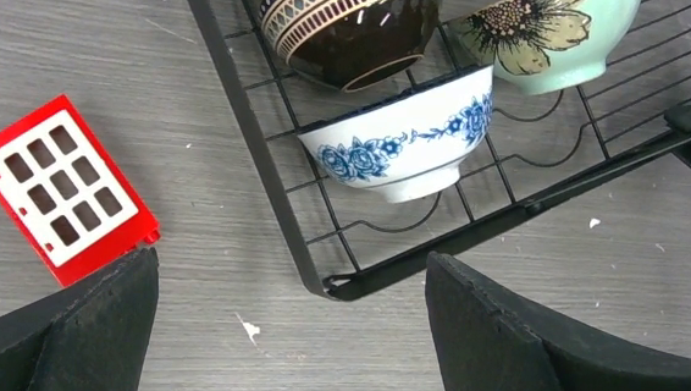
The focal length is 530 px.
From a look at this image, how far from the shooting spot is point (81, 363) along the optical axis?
0.09m

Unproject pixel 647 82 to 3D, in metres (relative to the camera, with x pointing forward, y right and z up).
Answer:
(0.460, 0.250, 0.094)

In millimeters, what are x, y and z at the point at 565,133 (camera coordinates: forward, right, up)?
(430, 172, 48)

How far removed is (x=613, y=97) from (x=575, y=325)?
1.337 ft

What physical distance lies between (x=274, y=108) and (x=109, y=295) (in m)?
0.27

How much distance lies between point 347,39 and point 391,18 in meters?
0.03

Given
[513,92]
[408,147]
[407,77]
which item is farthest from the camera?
[513,92]

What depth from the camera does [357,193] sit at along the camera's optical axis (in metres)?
0.37

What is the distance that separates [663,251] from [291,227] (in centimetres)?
31.8

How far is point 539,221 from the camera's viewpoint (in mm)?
415

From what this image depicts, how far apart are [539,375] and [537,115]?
373 millimetres

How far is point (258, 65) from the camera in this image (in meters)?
0.36

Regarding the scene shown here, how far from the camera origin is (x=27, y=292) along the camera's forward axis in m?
0.30

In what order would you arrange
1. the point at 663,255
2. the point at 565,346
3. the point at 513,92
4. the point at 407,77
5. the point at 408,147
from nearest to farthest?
the point at 565,346, the point at 408,147, the point at 407,77, the point at 513,92, the point at 663,255

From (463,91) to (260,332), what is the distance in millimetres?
197

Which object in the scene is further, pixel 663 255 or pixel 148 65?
pixel 663 255

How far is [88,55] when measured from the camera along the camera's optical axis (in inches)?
12.86

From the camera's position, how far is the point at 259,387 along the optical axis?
0.34m

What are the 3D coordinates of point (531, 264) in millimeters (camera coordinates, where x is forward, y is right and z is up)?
(409, 139, -52)

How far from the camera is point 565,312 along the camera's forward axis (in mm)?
414

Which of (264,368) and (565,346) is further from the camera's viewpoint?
(264,368)

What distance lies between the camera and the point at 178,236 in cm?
33.3

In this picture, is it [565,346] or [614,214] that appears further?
[614,214]
